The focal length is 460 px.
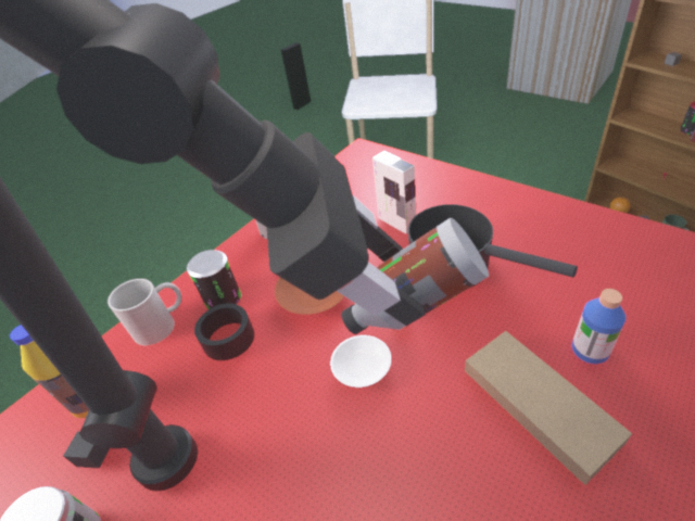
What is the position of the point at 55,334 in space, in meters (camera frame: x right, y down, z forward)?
(-0.289, 0.075, 0.492)

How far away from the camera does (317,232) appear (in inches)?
12.82

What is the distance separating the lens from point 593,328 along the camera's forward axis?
71.1cm

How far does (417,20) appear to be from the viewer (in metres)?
2.19

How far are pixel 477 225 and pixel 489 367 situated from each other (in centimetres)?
33.6

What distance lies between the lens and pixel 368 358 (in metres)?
0.83

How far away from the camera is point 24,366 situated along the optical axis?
73.7 centimetres

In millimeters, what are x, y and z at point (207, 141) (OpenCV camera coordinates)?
(-87, -75, 301)

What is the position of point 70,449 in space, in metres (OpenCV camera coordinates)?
(-0.417, 0.287, 0.743)

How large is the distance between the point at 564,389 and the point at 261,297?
1.962 ft

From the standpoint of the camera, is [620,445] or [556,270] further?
[556,270]

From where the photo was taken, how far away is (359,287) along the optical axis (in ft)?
1.23

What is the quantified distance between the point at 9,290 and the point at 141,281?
1.566ft

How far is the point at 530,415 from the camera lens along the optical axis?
680mm

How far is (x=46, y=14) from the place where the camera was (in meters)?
0.26

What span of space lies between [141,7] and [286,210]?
0.15 metres

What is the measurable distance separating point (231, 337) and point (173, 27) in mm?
638

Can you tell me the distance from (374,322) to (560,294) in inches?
22.13

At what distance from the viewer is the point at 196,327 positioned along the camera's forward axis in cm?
87.9
